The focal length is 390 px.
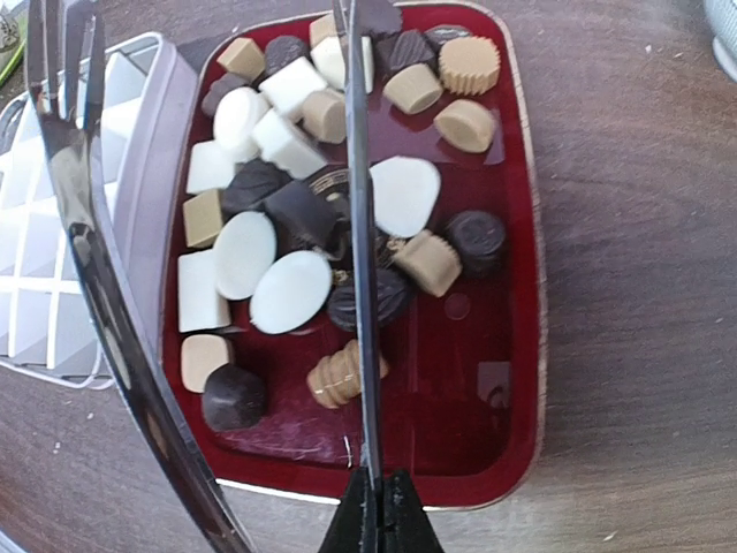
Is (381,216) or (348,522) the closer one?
(348,522)

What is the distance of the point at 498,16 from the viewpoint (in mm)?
186

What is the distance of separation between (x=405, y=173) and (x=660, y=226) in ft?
0.42

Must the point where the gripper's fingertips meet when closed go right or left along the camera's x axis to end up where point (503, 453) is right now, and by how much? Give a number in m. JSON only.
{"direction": "right", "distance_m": 0.053}

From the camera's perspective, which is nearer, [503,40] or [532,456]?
[532,456]

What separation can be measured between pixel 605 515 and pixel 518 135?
0.588 ft

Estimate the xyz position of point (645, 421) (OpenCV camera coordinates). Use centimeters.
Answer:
(12.4, 6.7, 14.0)

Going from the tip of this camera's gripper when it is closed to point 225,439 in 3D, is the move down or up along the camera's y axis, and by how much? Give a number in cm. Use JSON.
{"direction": "down", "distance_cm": 2.6}

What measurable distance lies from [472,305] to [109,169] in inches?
7.77

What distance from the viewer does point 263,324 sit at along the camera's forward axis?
15.8 cm

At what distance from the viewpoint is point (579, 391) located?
0.15 m

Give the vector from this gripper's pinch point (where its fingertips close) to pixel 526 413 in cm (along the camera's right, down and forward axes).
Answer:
(5.9, 0.0, 4.8)

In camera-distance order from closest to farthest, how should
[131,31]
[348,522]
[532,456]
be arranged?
1. [348,522]
2. [532,456]
3. [131,31]

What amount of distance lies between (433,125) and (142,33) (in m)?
0.26

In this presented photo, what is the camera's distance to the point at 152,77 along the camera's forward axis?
0.15 meters

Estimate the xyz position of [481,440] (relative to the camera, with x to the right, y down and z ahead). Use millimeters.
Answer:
(46, 71, 151)

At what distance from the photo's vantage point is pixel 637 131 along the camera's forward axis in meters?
0.16

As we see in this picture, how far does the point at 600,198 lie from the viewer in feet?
0.53

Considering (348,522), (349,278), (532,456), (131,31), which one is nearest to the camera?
(348,522)

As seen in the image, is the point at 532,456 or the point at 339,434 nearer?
the point at 532,456

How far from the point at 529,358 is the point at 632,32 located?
0.682 ft

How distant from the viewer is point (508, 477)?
134 mm

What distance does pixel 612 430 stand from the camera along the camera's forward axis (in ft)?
0.47

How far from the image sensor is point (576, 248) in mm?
159

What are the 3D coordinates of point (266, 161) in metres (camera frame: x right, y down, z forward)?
(-0.049, -0.051, 0.168)

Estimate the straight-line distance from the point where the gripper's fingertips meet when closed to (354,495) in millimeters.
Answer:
18

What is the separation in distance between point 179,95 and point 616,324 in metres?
0.24
